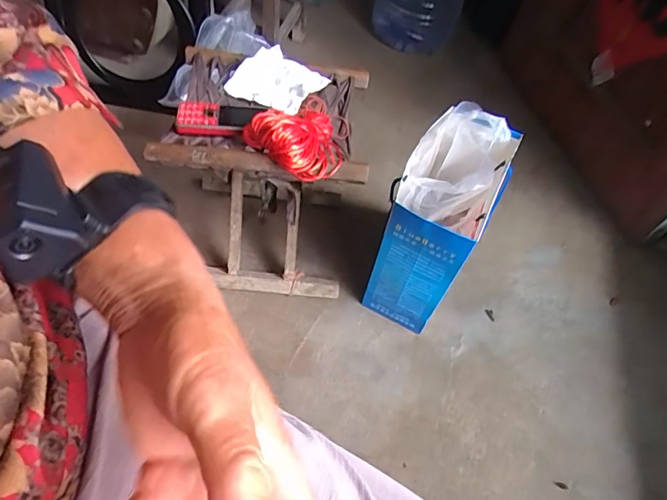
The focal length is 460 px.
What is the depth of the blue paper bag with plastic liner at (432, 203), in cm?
74.7
